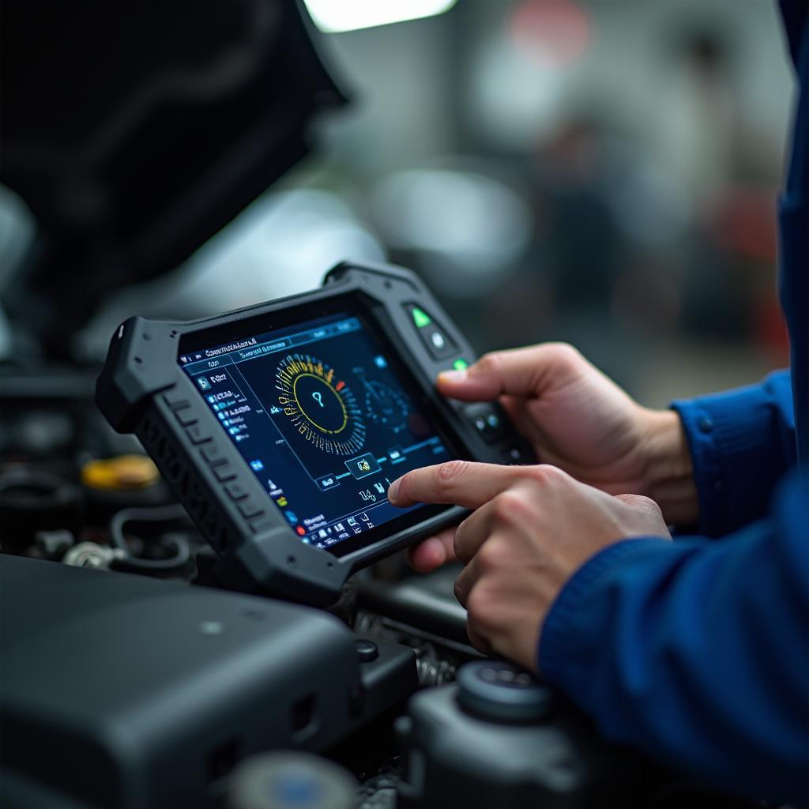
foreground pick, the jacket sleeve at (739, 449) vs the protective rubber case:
the protective rubber case
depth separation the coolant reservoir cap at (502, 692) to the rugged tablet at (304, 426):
19 centimeters
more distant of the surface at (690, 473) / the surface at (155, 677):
the surface at (690, 473)
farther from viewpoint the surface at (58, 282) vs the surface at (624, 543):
the surface at (58, 282)
